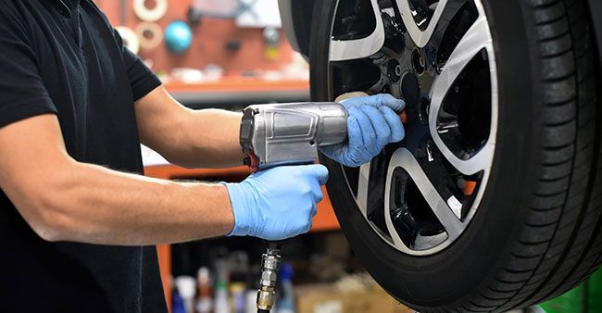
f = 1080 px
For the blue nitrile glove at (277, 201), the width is 0.09 metres.
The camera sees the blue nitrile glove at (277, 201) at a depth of 1.33 metres.
